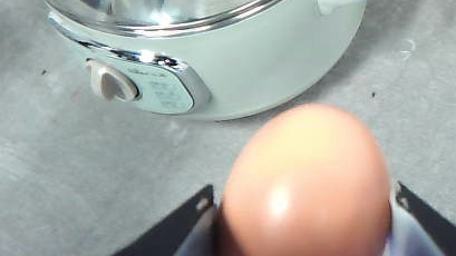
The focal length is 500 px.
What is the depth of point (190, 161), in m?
0.406
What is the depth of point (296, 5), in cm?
31.3
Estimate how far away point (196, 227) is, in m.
0.105
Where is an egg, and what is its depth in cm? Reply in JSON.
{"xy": [306, 216], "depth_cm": 10.5}
